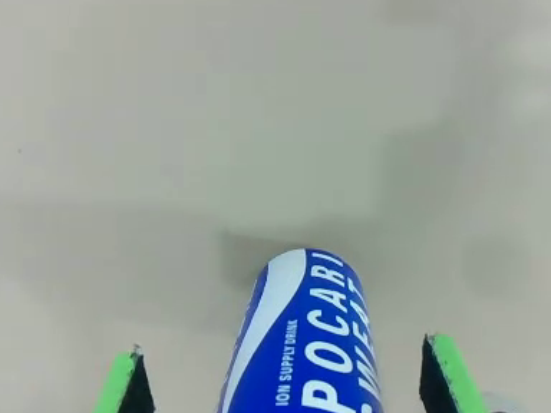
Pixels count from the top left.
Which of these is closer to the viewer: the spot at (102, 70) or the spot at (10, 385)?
The spot at (102, 70).
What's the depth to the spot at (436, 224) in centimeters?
22.5 centimeters.
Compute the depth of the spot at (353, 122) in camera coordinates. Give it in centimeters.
21.8 centimeters.
